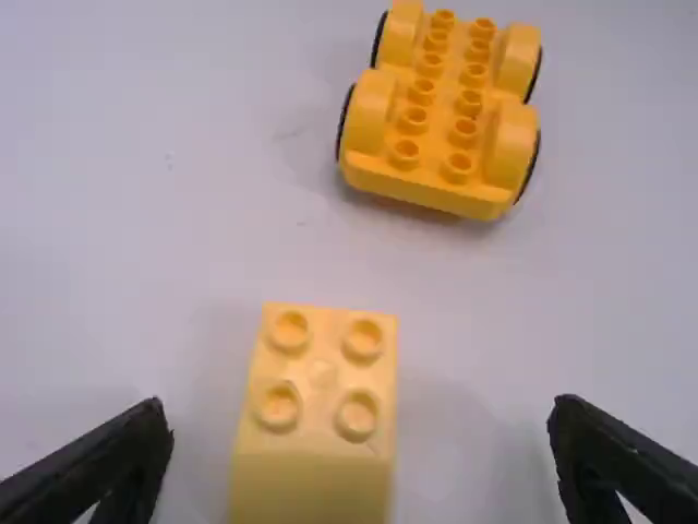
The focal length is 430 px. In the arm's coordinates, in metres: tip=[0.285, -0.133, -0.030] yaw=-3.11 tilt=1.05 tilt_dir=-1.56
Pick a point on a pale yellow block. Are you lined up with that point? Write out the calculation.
Pale yellow block: at (313, 457)
Going straight down, the gripper lands at: (360, 420)
Error right in the picture ~ -0.008 m
Error up in the picture ~ -0.010 m
Picture right, in the arm's axes = (cos(yaw), sin(yaw)) = (cos(-3.11), sin(-3.11)) = (-1.000, -0.032)
Picture up, in the arm's axes = (-sin(yaw), cos(yaw)) = (0.032, -1.000)
Move = error right * picture right + error up * picture up = -0.008 * (-1.000, -0.032) + (-0.010) * (0.032, -1.000) = (0.008, 0.010) m
Goal = tip + move = (0.285, -0.133) + (0.008, 0.010) = (0.293, -0.123) m
Distance to move = sqrt(0.008**2 + 0.010**2) = 0.013 m
Lined up (within 0.02 m)? 0.013 < 0.02, so yes
